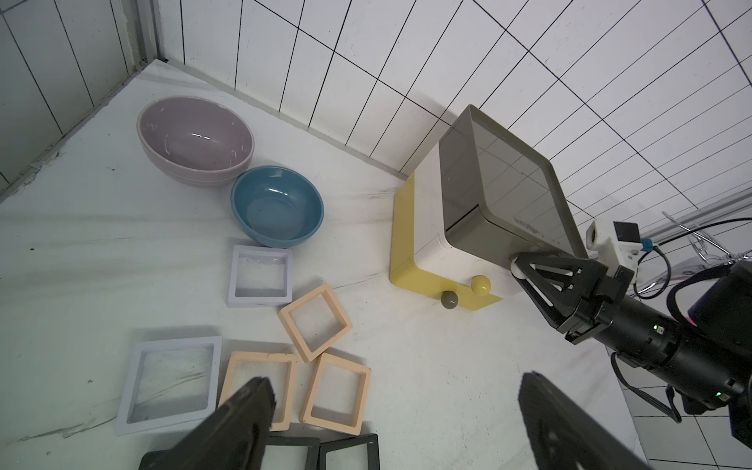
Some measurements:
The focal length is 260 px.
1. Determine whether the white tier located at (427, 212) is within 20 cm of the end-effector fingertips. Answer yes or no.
no
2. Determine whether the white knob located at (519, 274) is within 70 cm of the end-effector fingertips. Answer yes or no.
yes
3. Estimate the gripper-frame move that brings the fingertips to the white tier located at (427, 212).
6.1 cm right / 6.2 cm down / 30.7 cm forward
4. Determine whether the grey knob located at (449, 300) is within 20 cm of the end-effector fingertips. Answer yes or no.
no
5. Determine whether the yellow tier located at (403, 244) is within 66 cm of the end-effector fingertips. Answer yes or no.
yes
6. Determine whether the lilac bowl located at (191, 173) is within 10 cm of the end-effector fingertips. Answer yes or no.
no
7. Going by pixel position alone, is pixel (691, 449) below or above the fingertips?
below
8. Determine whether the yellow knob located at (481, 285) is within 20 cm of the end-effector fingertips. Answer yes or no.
no
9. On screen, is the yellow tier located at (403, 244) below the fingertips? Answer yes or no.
no
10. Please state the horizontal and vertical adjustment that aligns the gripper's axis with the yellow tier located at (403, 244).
2.7 cm right / 12.1 cm down
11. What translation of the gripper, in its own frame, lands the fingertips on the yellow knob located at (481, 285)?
13.7 cm right / 14.5 cm down / 24.8 cm forward
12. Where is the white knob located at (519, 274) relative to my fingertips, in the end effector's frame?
16.5 cm right / 10.1 cm down / 21.0 cm forward
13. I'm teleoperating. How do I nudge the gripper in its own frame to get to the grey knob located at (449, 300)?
10.3 cm right / 19.7 cm down / 28.0 cm forward
